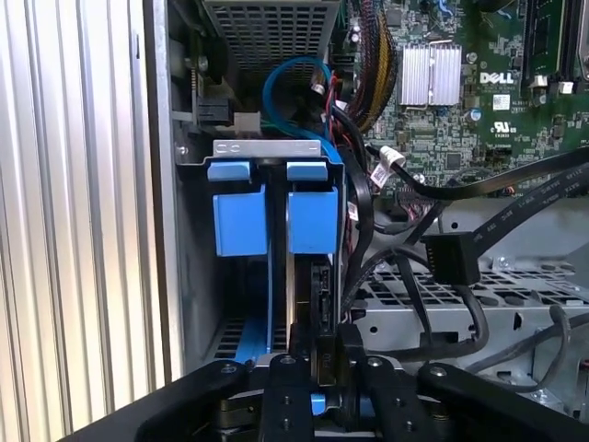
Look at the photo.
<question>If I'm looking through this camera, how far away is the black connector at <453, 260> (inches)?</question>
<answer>4 in.</answer>
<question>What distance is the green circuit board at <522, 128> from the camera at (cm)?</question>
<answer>28 cm.</answer>
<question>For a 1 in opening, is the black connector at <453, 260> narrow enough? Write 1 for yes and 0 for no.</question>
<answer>1</answer>
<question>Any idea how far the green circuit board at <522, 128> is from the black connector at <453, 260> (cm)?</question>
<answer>25 cm.</answer>
